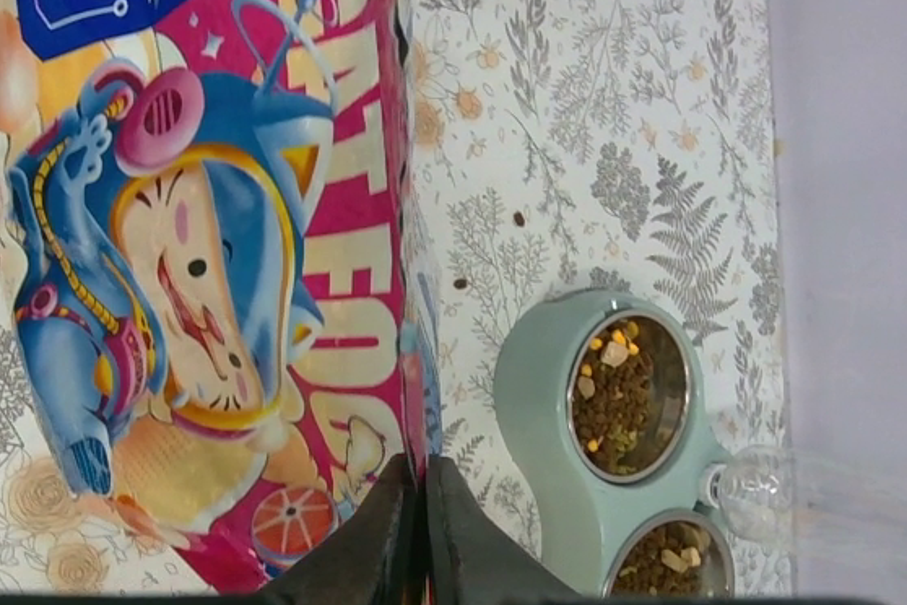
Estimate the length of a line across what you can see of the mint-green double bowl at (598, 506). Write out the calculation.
Physical size: about 14.3 cm
Edges: (528, 481), (708, 426)
Apparent size = sqrt((708 - 528)^2 + (481 - 426)^2) = 188 px
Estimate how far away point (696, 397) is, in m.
0.51
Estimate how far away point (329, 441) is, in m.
0.17
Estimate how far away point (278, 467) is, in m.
0.18
